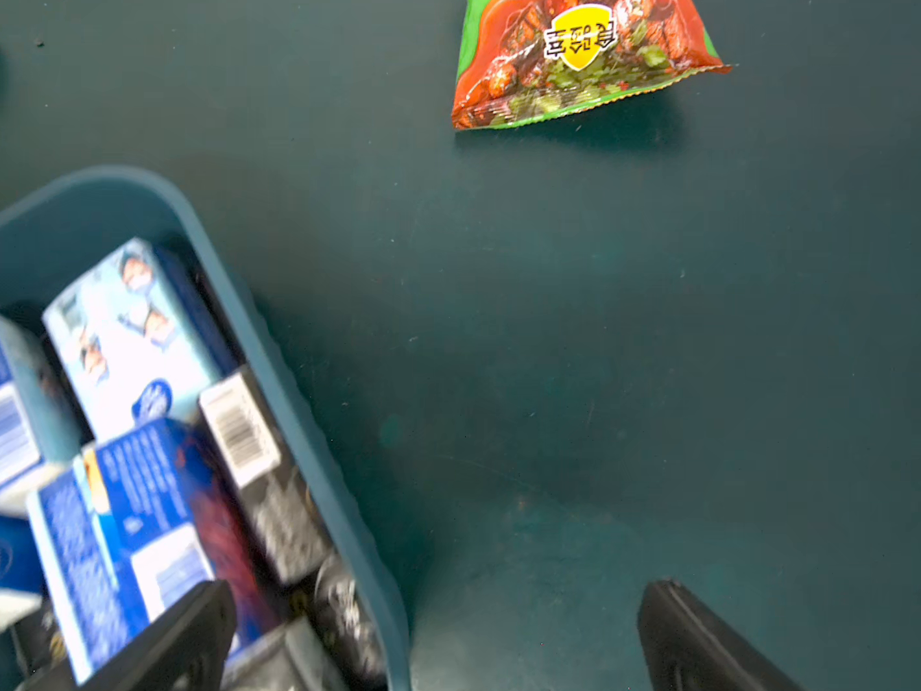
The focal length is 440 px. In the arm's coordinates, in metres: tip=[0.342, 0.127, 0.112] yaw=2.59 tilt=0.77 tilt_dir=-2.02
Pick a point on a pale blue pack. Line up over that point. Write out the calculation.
Pale blue pack: pixel (138, 343)
Going straight down, the gripper lands at: (443, 564)
Offset right in the image ≈ -0.121 m
Offset up in the image ≈ 0.080 m
Image right, in the arm's axes = (cos(yaw), sin(yaw)) = (cos(2.59), sin(2.59)) = (-0.852, 0.524)
Image up, in the arm's axes = (-sin(yaw), cos(yaw)) = (-0.524, -0.852)
Move = offset right * image right + offset up * image up = -0.121 * (-0.852, 0.524) + 0.080 * (-0.524, -0.852) = (0.061, -0.132) m
Goal = tip + move = (0.342, 0.127) + (0.061, -0.132) = (0.403, -0.005) m
Length of the move = sqrt(0.061^2 + (-0.132)^2) = 0.145 m
Lined up before the move (within 0.02 m)? 0.145 >= 0.02, so no
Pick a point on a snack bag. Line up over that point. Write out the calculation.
Snack bag: pixel (562, 45)
Going straight down, the gripper lands at: (443, 564)
Offset right in the image ≈ 0.060 m
Offset up in the image ≈ 0.218 m
Image right, in the arm's axes = (cos(yaw), sin(yaw)) = (cos(2.59), sin(2.59)) = (-0.852, 0.524)
Image up, in the arm's axes = (-sin(yaw), cos(yaw)) = (-0.524, -0.852)
Move = offset right * image right + offset up * image up = 0.060 * (-0.852, 0.524) + 0.218 * (-0.524, -0.852) = (-0.165, -0.154) m
Goal = tip + move = (0.342, 0.127) + (-0.165, -0.154) = (0.177, -0.027) m
Length of the move = sqrt((-0.165)^2 + (-0.154)^2) = 0.226 m
Lined up before the move (within 0.02 m)? 0.226 >= 0.02, so no
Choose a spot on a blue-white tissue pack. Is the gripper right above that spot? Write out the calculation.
Blue-white tissue pack: pixel (4, 394)
Going straight down, the gripper lands at: (443, 564)
Offset right in the image ≈ -0.172 m
Offset up in the image ≈ 0.061 m
Image right, in the arm's axes = (cos(yaw), sin(yaw)) = (cos(2.59), sin(2.59)) = (-0.852, 0.524)
Image up, in the arm's axes = (-sin(yaw), cos(yaw)) = (-0.524, -0.852)
Move = offset right * image right + offset up * image up = -0.172 * (-0.852, 0.524) + 0.061 * (-0.524, -0.852) = (0.115, -0.142) m
Goal = tip + move = (0.342, 0.127) + (0.115, -0.142) = (0.457, -0.015) m
Length of the move = sqrt(0.115^2 + (-0.142)^2) = 0.183 m
Lined up (within 0.02 m)? 0.183 >= 0.02, so no
